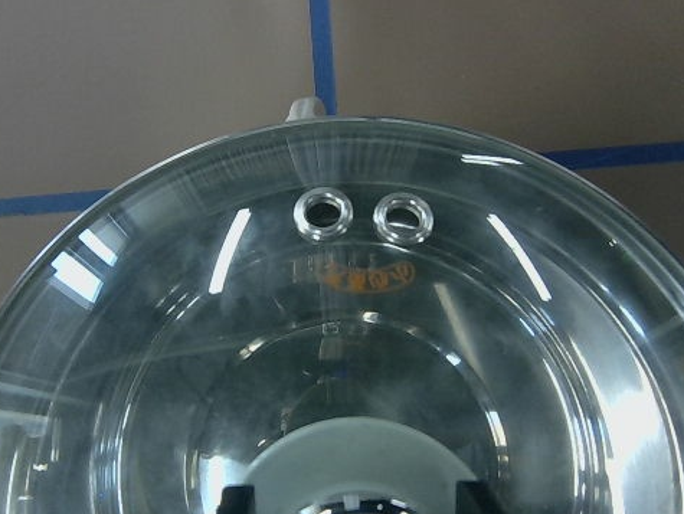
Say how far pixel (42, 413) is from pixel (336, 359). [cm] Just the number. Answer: 10.8
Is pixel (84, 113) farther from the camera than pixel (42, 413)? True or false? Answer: true
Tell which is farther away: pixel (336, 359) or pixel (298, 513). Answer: pixel (336, 359)
